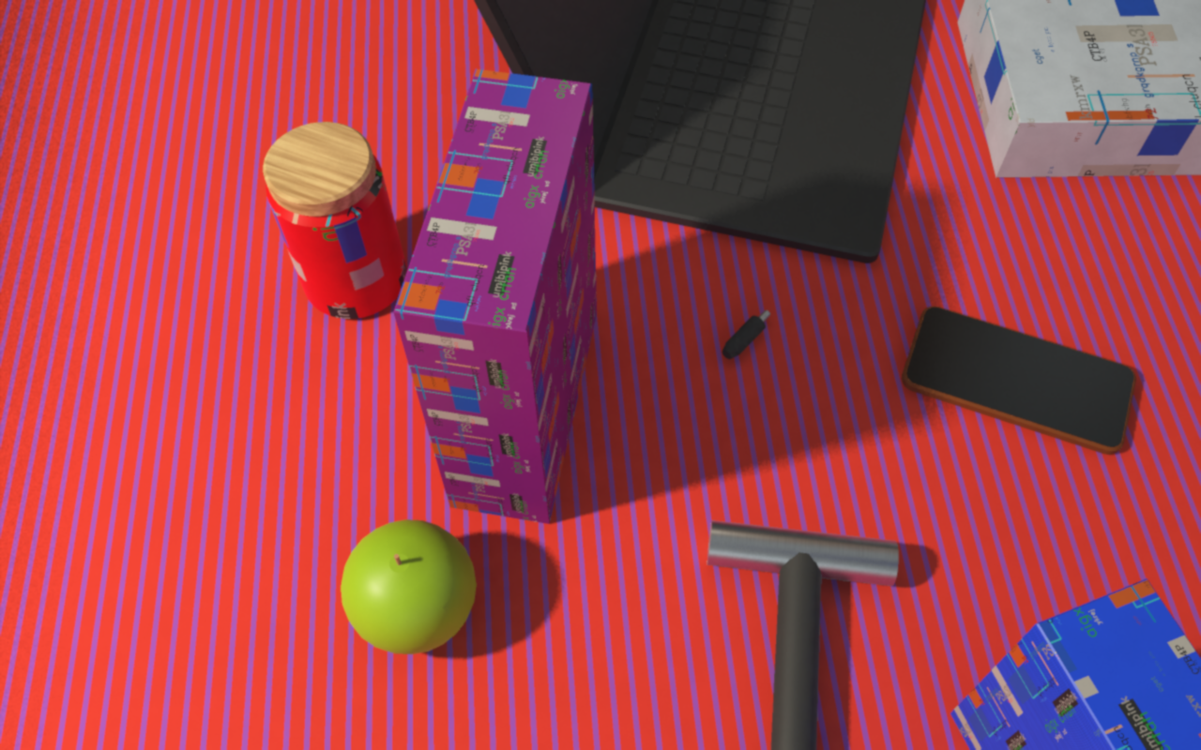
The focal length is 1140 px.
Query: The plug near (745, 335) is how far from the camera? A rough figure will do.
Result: 767 mm.
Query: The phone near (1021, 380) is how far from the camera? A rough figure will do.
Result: 751 mm.
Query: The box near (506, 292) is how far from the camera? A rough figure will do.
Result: 535 mm.
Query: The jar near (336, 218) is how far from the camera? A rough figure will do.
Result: 699 mm.
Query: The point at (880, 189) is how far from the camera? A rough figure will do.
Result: 832 mm.
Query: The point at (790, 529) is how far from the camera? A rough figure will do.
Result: 685 mm.
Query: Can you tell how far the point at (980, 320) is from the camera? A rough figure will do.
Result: 777 mm.
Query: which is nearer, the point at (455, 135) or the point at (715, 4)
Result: The point at (455, 135).
